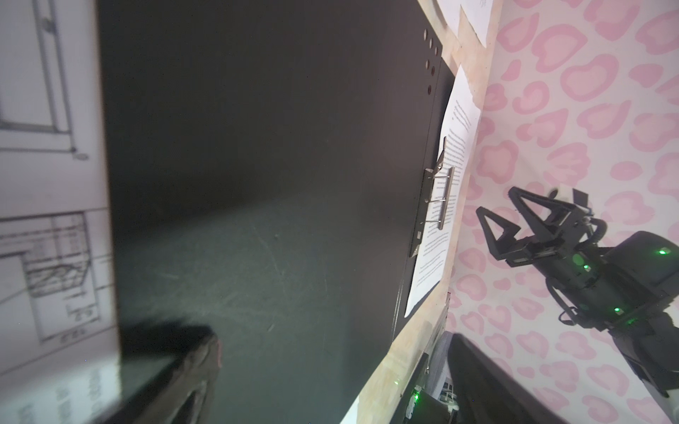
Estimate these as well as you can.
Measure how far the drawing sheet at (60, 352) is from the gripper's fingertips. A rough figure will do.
Around 0.08m, I'd say.
